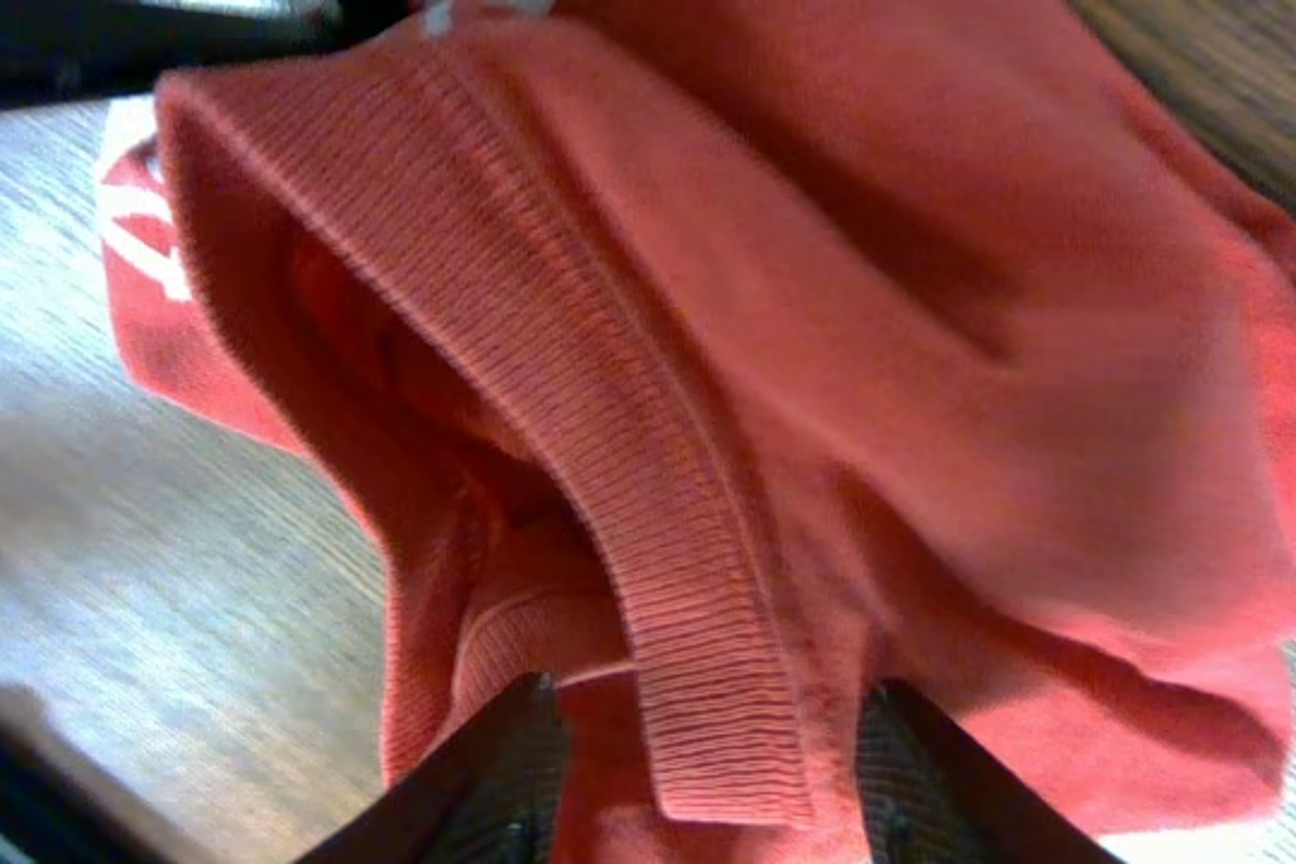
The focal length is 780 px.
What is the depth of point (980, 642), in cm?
10.1
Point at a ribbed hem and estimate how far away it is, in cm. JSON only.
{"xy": [366, 133], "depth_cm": 7.8}
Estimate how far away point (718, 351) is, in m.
0.09
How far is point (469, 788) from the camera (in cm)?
6.7
